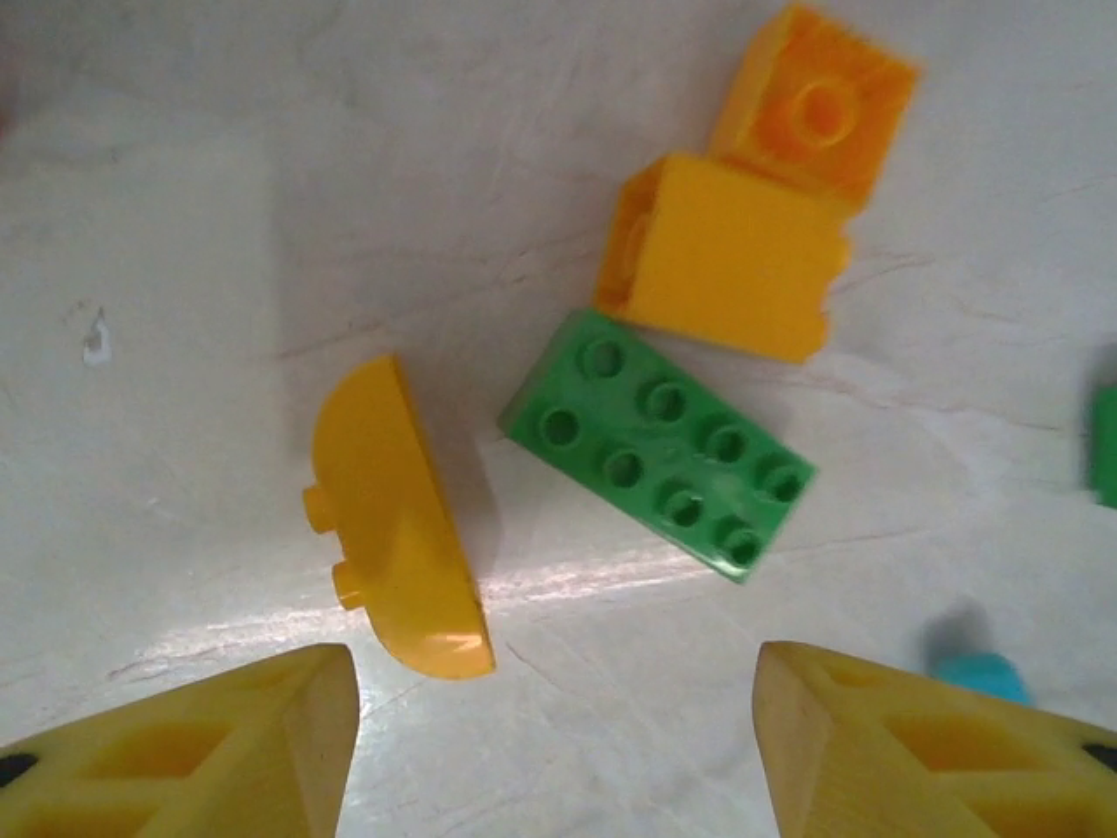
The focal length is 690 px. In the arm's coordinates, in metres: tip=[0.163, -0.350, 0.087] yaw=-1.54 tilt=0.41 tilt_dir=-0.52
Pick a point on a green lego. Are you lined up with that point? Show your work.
Green lego: pixel (606, 411)
Spot straight below the gripper: (486, 543)
Gap right in the image ≈ 0.022 m
Gap up in the image ≈ 0.032 m
Image right, in the arm's axes = (cos(yaw), sin(yaw)) = (cos(-1.54), sin(-1.54)) = (0.031, -1.000)
Image up, in the arm's axes = (-sin(yaw), cos(yaw)) = (1.000, 0.031)
Move = gap right × image right + gap up × image up = 0.022 × (0.031, -1.000) + 0.032 × (1.000, 0.031) = (0.033, -0.021) m
Goal = tip + move = (0.163, -0.350) + (0.033, -0.021) = (0.196, -0.371) m
Distance to move = √(0.033² + (-0.021)²) = 0.039 m
Lined up (within 0.02 m)? 0.039 ≥ 0.02, so no
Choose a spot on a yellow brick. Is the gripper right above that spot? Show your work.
Yellow brick: pixel (723, 257)
Spot straight below the gripper: (486, 543)
Gap right in the image ≈ 0.040 m
Gap up in the image ≈ 0.062 m
Image right, in the arm's axes = (cos(yaw), sin(yaw)) = (cos(-1.54), sin(-1.54)) = (0.031, -1.000)
Image up, in the arm's axes = (-sin(yaw), cos(yaw)) = (1.000, 0.031)
Move = gap right × image right + gap up × image up = 0.040 × (0.031, -1.000) + 0.062 × (1.000, 0.031) = (0.063, -0.038) m
Goal = tip + move = (0.163, -0.350) + (0.063, -0.038) = (0.226, -0.388) m
Distance to move = √(0.063² + (-0.038)²) = 0.074 m
Lined up (within 0.02 m)? 0.074 ≥ 0.02, so no
